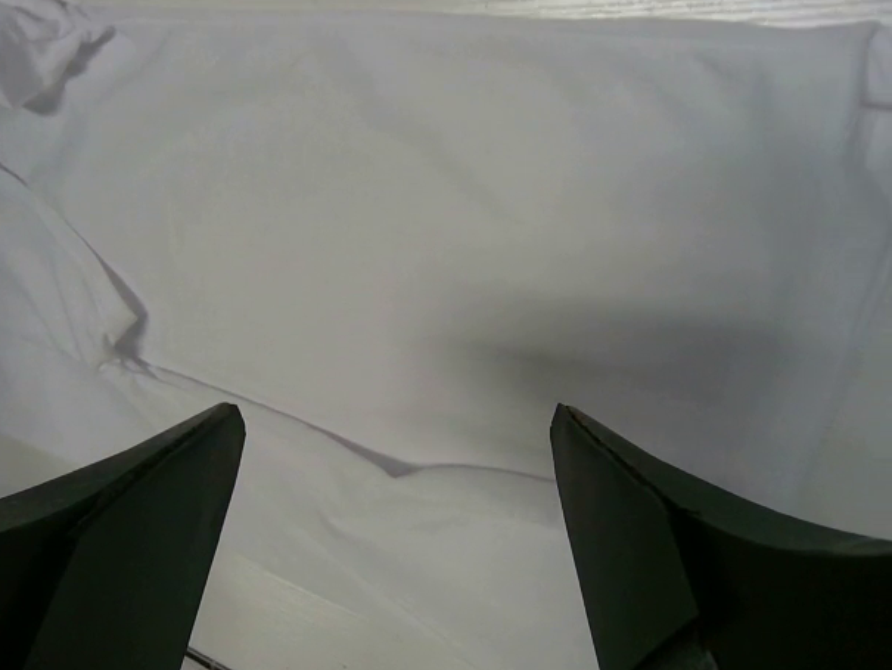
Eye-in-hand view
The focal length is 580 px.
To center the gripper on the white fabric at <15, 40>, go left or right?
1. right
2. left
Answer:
2. left
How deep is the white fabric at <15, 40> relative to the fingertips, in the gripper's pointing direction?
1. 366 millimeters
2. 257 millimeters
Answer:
2. 257 millimeters
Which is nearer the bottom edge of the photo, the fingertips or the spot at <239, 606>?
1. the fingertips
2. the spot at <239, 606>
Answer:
2. the spot at <239, 606>
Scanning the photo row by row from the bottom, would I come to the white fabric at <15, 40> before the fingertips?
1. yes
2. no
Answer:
2. no
